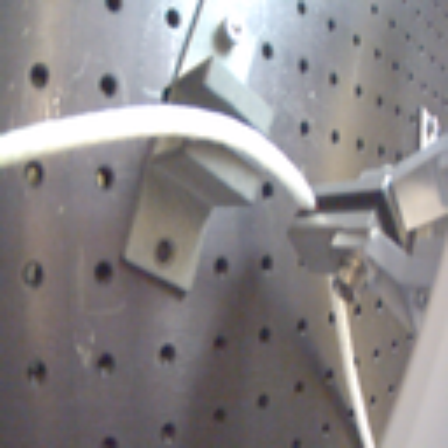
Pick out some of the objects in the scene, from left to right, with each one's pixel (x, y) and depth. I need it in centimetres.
perforated metal panel: [96, 351], 11.7 cm
gray metal bracket: [183, 180], 12.7 cm
metal screw: [232, 29], 14.1 cm
white cable: [250, 145], 10.5 cm

